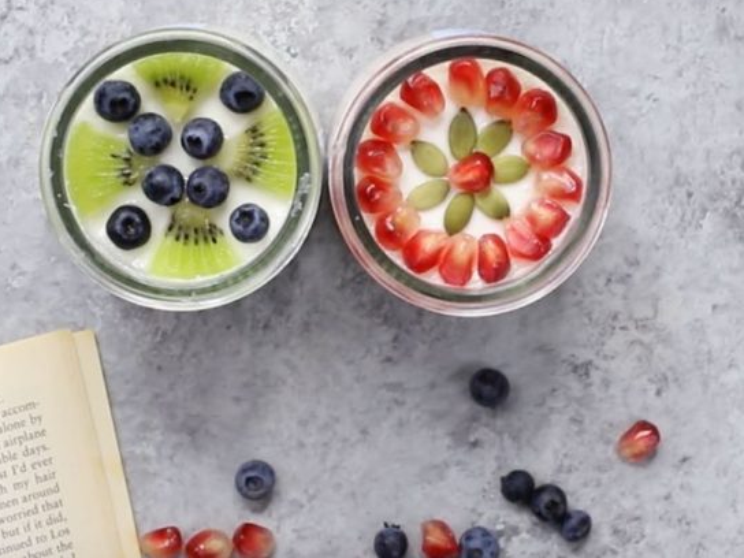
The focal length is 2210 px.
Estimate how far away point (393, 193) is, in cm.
61.7
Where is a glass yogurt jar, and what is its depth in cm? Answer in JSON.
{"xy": [181, 167], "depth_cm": 60.8}
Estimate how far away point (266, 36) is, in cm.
66.9
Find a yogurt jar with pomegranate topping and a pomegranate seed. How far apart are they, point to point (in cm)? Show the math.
Yogurt jar with pomegranate topping: at (469, 173), depth ≈ 60.7 cm
Pomegranate seed: at (458, 259), depth ≈ 61.7 cm
Difference across the image ≈ 2.4 cm
Depth difference = 61.7 - 60.7 = 1.0 cm
Distance = sqrt(difference across the image^2 + depth difference^2) = sqrt(2.4^2 + 1.0^2) = 2.6 cm
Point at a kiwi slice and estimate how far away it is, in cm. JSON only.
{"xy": [181, 78], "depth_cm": 61.2}
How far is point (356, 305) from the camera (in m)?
0.672
